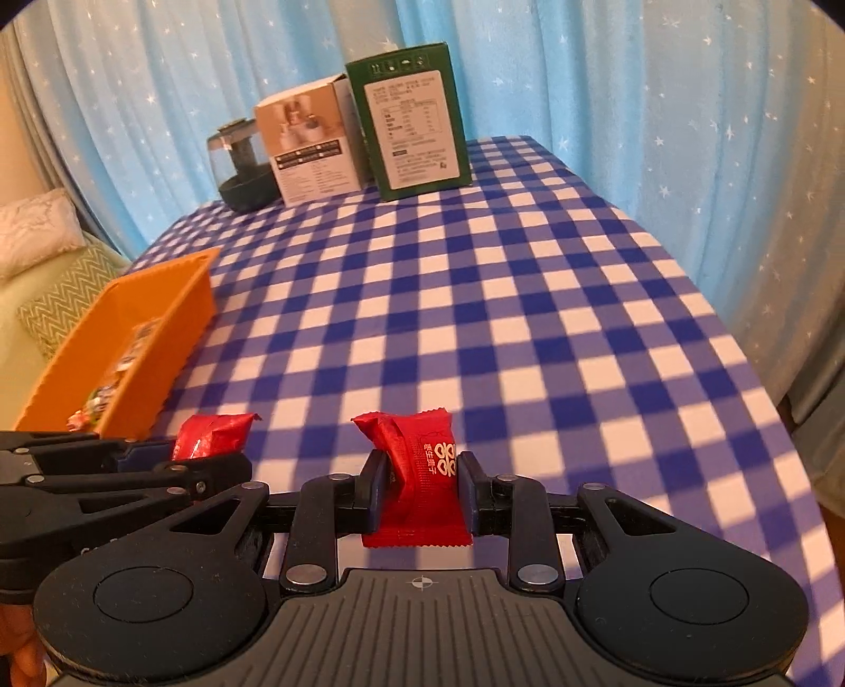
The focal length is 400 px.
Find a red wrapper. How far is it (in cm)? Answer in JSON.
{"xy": [421, 513], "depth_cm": 12.9}
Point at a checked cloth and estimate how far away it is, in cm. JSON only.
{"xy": [512, 302], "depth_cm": 31.5}
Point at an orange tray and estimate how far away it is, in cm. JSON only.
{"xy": [92, 359], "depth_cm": 36.1}
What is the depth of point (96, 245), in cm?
100.9
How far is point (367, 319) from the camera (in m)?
0.336
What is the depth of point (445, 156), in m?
0.460
